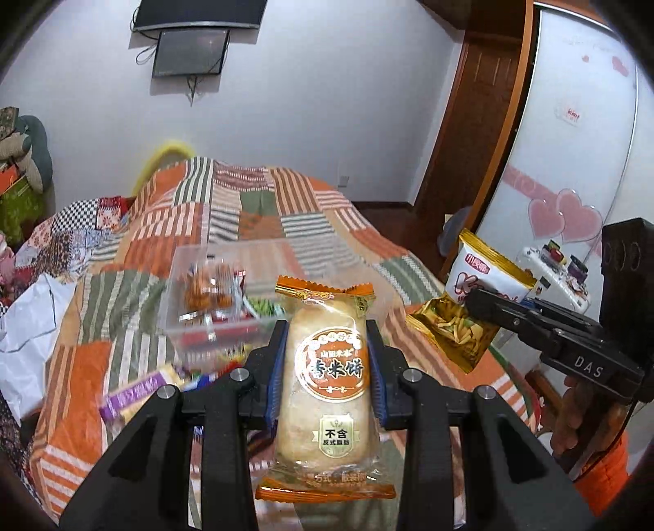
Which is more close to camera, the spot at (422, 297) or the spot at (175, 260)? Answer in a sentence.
Between the spot at (422, 297) and the spot at (175, 260), the one closer to the camera is the spot at (175, 260).
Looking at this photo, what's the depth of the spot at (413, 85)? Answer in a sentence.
Looking through the camera, the spot at (413, 85) is about 160 cm away.
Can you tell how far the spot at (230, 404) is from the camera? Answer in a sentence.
The camera sees the spot at (230, 404) at a depth of 6 cm.
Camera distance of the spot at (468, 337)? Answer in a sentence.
In this image, the depth of the spot at (468, 337) is roughly 15 cm.
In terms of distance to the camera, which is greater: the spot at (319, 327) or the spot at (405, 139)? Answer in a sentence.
Comparing how far the spot at (319, 327) and the spot at (405, 139) are from the camera, the farther is the spot at (405, 139).
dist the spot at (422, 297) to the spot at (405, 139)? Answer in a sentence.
The 3D distance between the spot at (422, 297) and the spot at (405, 139) comes to 199 cm.
